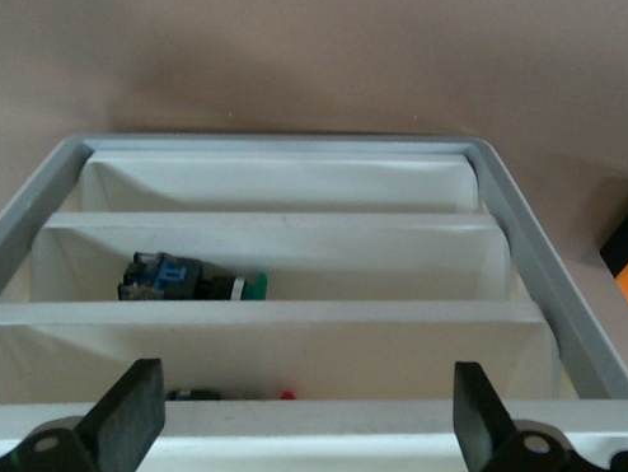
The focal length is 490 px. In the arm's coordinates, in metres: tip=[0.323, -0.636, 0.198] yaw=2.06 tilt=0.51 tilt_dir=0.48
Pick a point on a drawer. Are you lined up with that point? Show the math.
Drawer: pixel (312, 440)
Going straight down, the gripper lands at: (324, 122)
Error right in the picture ≈ 0.001 m
Error up in the picture ≈ -0.006 m
Picture right, in the arm's axes = (cos(yaw), sin(yaw)) = (cos(2.06), sin(2.06)) = (-0.470, 0.883)
Picture up, in the arm's axes = (-sin(yaw), cos(yaw)) = (-0.883, -0.470)
Move = error right · picture right + error up · picture up = 0.001 · (-0.470, 0.883) + (-0.006) · (-0.883, -0.470) = (0.005, 0.004) m
Target = tip + move = (0.323, -0.636) + (0.005, 0.004) = (0.328, -0.632) m
Distance to move = √(0.005² + 0.004²) = 0.006 m
Lined up (within 0.02 m)? 0.006 < 0.02, so yes
